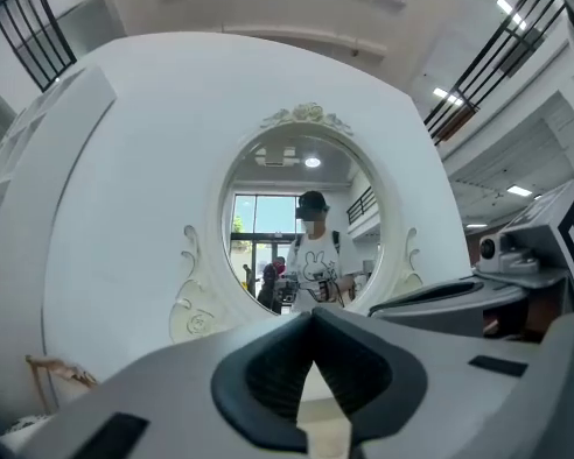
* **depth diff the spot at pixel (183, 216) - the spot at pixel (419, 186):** -3.2 inches.
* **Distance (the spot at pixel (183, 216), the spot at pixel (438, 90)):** 218.0 inches.
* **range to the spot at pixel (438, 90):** 101.6 inches.
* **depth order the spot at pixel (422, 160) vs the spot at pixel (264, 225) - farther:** The spot at pixel (422, 160).
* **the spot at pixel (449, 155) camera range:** 75.9 inches.
